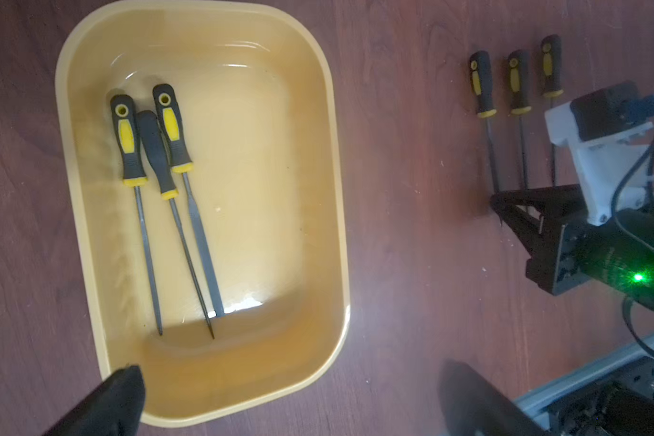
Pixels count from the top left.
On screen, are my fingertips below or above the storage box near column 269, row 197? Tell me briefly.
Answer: The fingertips appear below the storage box near column 269, row 197 in the photo.
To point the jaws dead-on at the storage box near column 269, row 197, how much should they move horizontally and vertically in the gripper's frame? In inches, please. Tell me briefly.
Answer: Shift 0.9 in to the left and 1.7 in down.
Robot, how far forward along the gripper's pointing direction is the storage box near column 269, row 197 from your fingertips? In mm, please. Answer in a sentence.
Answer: The along-axis distance from the fingertips to the storage box near column 269, row 197 works out to 186 mm.
